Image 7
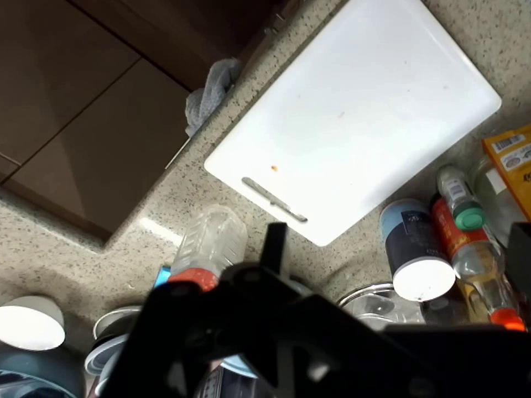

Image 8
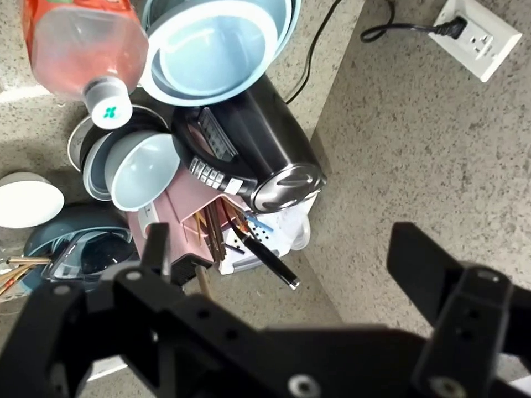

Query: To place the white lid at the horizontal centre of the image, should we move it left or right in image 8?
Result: right
